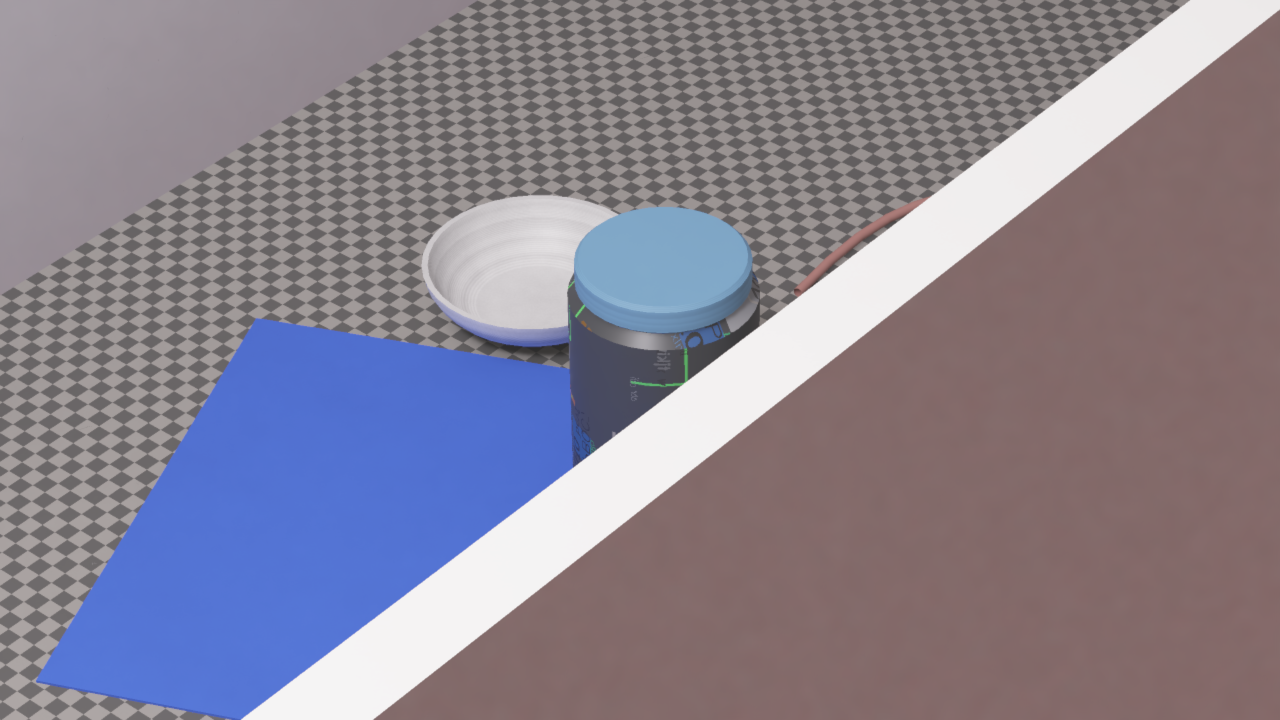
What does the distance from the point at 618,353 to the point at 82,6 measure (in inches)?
26.02

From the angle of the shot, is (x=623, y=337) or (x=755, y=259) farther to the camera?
(x=755, y=259)

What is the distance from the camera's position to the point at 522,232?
1780 millimetres

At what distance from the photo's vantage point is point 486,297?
175.3cm

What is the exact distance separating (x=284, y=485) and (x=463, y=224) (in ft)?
0.64

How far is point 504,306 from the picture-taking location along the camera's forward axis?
1.75m

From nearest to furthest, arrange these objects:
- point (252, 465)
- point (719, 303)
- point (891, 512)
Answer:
point (891, 512) → point (719, 303) → point (252, 465)

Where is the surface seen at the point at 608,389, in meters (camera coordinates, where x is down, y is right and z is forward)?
(0.013, -0.014, 1.554)

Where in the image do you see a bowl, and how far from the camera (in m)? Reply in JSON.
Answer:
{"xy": [510, 266], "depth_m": 1.772}

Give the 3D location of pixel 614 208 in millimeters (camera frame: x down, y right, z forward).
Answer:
(-80, -13, 1823)

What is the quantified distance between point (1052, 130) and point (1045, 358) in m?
0.06

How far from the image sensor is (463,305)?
1.74 metres

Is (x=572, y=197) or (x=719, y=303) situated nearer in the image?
(x=719, y=303)

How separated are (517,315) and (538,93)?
0.691ft

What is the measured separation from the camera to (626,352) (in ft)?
5.04

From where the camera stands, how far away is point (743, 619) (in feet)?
2.58

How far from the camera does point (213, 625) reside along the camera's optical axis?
156.6 centimetres

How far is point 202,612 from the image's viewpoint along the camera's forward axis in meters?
1.57
